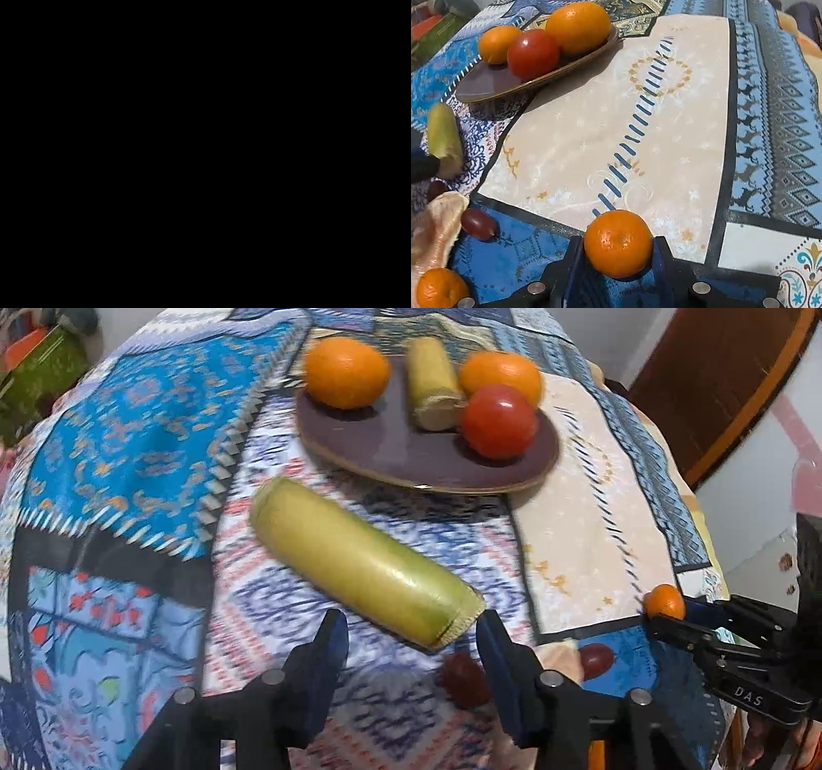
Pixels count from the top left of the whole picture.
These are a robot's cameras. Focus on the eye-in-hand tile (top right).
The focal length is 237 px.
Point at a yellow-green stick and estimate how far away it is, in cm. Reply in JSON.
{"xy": [446, 140], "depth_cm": 16.2}
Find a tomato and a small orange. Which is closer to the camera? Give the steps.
Tomato: at (533, 54), depth ≈ 16.6 cm
Small orange: at (618, 243), depth ≈ 10.5 cm
Depths: 10.5 < 16.6
Closer: small orange
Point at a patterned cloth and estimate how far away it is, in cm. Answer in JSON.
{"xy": [642, 132], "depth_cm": 15.8}
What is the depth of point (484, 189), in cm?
15.9
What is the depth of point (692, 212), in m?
0.127
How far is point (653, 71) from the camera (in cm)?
18.4
